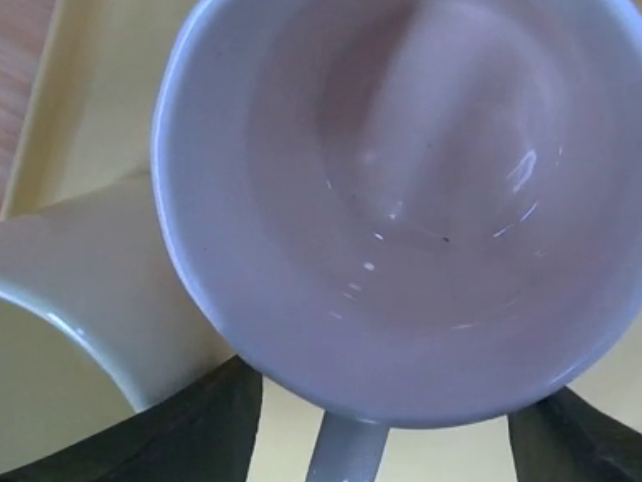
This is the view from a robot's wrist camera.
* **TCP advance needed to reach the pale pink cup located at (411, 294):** 0.012 m
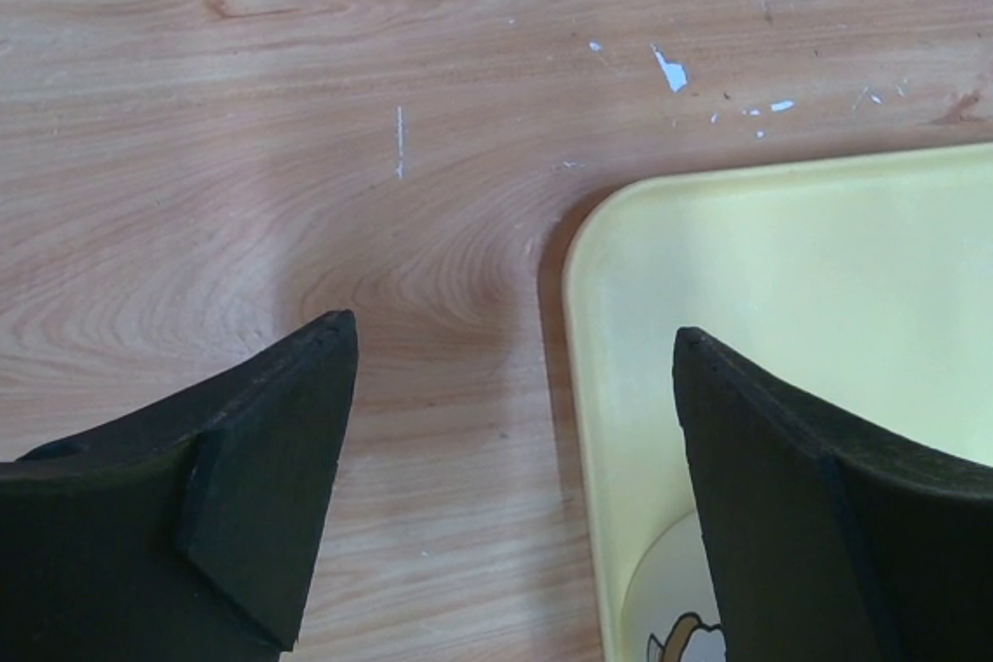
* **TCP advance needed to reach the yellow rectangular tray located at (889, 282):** 0.068 m
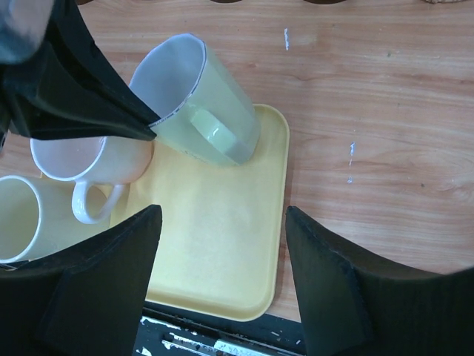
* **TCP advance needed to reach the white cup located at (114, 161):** 0.116 m
